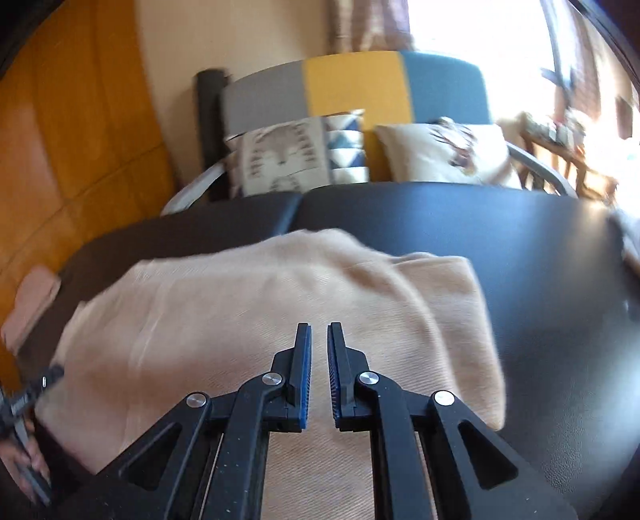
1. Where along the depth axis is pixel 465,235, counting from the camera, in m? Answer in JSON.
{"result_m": 0.271}
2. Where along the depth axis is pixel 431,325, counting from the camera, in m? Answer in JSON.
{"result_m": 0.157}
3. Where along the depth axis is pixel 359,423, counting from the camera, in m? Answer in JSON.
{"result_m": 0.066}
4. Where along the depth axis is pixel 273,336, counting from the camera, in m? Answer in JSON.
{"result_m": 0.166}
